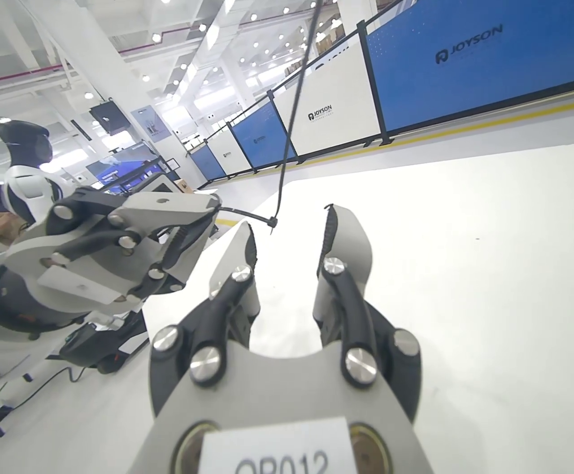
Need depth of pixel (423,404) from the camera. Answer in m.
Roughly 0.155 m from the viewpoint.
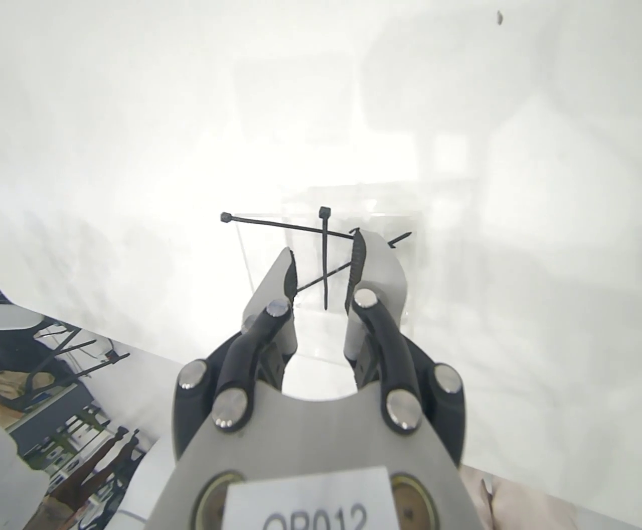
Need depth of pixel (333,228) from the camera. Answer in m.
Roughly 0.147 m from the viewpoint.
